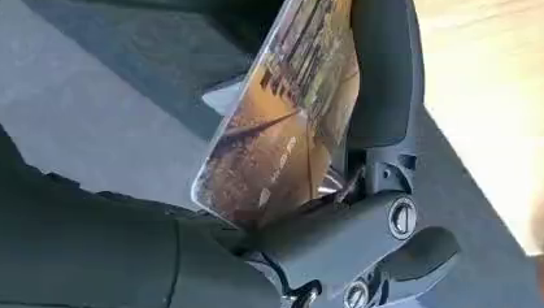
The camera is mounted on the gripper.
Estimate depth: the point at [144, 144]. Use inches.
77.8 in
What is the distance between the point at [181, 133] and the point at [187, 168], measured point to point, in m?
0.215 m
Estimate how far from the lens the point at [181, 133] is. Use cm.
189.8 cm
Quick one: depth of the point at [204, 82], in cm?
167.1 cm
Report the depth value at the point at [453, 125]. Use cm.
40.3 cm
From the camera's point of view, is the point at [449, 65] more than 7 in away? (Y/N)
Y
